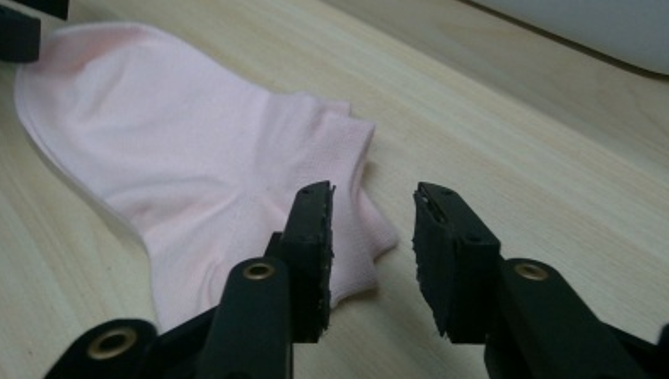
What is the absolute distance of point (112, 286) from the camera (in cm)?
13.8

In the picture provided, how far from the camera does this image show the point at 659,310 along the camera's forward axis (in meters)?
0.113

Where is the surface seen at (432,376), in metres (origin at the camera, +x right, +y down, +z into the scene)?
(0.030, 0.057, 0.112)

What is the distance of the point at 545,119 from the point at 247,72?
0.139m

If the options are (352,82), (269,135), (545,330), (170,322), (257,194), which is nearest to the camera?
(545,330)

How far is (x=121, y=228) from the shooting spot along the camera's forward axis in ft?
0.492

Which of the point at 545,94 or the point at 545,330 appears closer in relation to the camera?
the point at 545,330

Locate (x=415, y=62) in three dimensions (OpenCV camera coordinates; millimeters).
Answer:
(39, -61, 176)

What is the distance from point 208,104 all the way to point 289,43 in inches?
2.24

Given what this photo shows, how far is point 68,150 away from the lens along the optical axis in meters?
0.164

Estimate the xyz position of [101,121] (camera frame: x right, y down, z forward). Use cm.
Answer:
(-10.6, -3.1, 16.9)

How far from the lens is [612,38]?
152 millimetres

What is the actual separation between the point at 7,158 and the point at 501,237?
0.221 m

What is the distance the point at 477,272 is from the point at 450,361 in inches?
2.25

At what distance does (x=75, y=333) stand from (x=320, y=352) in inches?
3.45

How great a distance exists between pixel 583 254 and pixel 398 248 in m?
0.063

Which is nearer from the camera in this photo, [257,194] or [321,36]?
[257,194]

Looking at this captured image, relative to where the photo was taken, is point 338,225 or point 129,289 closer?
point 338,225

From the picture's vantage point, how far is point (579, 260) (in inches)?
4.83

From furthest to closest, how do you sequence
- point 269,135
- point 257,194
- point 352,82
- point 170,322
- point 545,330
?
point 352,82 > point 269,135 > point 257,194 > point 170,322 > point 545,330

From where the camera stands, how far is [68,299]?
138 millimetres

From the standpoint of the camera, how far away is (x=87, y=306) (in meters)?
0.136

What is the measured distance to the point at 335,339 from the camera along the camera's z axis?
12.0 cm
